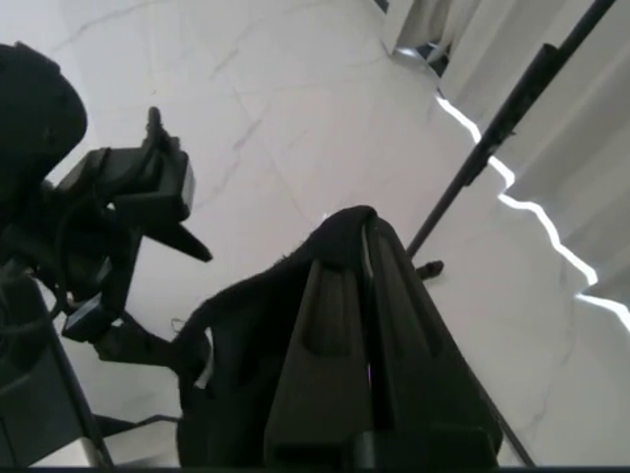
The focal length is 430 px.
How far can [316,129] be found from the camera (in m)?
1.489

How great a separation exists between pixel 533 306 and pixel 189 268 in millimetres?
1015

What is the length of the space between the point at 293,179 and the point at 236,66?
1.836ft

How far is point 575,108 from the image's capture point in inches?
50.38

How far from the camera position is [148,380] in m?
0.932

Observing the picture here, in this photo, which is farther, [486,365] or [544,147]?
[544,147]

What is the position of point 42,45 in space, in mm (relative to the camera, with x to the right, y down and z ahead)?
(-917, -642, 1415)

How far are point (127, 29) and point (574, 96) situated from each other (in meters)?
1.551

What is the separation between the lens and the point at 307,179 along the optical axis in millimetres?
1357

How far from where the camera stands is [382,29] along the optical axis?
6.029 feet

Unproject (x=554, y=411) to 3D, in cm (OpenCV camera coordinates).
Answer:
(63.5, 46.5, 110.8)

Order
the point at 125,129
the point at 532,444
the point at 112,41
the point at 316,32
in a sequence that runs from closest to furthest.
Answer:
the point at 532,444 → the point at 125,129 → the point at 112,41 → the point at 316,32

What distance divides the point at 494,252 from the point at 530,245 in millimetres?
157

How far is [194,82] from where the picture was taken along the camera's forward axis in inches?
58.75

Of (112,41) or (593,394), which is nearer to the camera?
(593,394)

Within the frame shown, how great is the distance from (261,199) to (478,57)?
0.969 metres

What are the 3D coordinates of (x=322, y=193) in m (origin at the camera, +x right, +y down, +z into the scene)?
(0.020, -0.133, 1.338)

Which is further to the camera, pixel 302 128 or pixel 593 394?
pixel 302 128

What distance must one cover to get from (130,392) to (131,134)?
0.758 m

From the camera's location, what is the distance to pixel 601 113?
122.7cm

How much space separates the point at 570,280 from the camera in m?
1.365

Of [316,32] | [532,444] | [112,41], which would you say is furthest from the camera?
[316,32]

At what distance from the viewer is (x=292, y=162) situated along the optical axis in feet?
4.547
